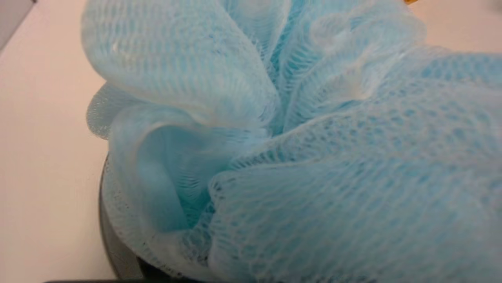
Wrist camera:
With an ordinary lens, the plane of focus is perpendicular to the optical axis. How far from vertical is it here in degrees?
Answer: Approximately 73°.
